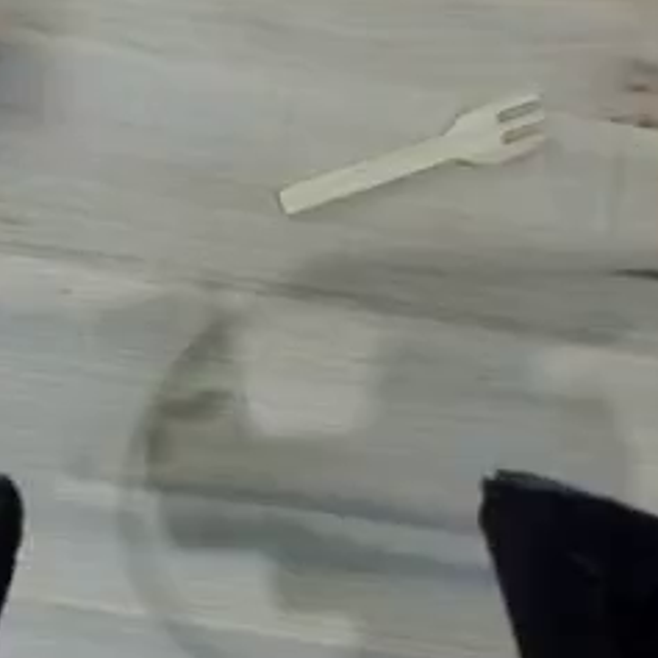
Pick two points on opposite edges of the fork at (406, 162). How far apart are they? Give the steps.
True size ≈ 11.4 cm
Opposite edges: (279, 205), (545, 116)
Size in the image = √((545 - 279)² + (205 - 116)²) = 280 px
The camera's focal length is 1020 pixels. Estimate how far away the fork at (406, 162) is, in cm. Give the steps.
Distance = focal length × true size / size in the image = 1020 × 11.4 / 280 = 41.5 cm
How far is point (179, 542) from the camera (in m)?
0.436
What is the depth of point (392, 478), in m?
0.432
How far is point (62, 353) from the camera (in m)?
0.428
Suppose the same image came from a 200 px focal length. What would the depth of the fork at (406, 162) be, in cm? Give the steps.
Distance = focal length × true size / size in the image = 200 × 11.4 / 280 = 8.1 cm
